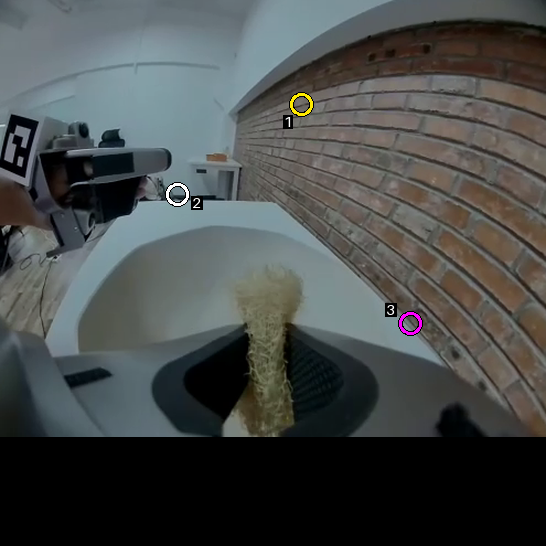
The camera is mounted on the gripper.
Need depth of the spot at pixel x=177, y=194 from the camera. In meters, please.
Depth: 2.63m.
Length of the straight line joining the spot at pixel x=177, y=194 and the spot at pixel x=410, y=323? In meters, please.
Roughly 3.15m in a straight line.
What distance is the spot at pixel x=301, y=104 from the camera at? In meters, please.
0.81m.
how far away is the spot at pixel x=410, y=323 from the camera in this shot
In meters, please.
Its depth is about 0.31m.
